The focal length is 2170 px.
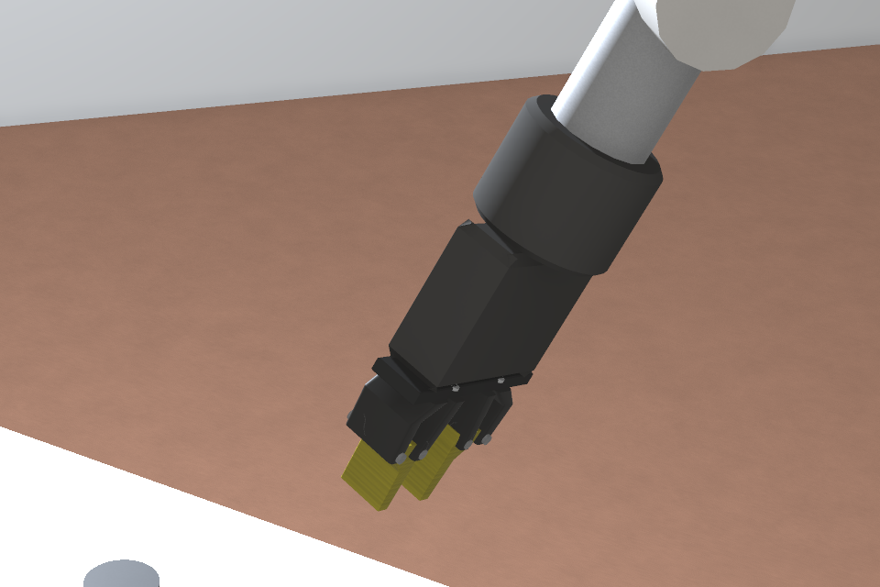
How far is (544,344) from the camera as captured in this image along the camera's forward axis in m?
0.86

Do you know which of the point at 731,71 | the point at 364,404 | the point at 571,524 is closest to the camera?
the point at 364,404

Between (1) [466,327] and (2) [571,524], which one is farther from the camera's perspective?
(2) [571,524]

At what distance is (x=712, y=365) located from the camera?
3403 mm

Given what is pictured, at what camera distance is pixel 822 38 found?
4.57 metres

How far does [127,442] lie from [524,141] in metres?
2.41

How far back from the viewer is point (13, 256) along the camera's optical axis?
3629mm

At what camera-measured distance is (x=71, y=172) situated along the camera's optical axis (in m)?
3.92

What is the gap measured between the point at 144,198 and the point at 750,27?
313.7cm

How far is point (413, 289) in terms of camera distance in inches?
141.08

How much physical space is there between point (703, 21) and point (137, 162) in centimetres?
327.2

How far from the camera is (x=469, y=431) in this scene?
0.86 m

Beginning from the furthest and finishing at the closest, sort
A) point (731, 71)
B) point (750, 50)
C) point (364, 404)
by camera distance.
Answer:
point (731, 71)
point (364, 404)
point (750, 50)

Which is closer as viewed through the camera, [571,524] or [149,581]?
[149,581]

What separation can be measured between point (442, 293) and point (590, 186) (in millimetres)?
69

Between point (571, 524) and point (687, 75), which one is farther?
point (571, 524)

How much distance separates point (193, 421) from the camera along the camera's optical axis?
3199 millimetres

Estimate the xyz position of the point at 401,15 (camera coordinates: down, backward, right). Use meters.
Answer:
(-0.543, -4.235, -0.076)

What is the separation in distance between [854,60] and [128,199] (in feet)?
5.30

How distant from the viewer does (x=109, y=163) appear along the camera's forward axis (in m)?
3.96

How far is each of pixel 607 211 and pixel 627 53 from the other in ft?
0.19

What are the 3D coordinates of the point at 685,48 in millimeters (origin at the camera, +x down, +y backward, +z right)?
(-86, -764, 86)

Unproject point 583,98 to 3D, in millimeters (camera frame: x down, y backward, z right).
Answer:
(-71, -789, 52)
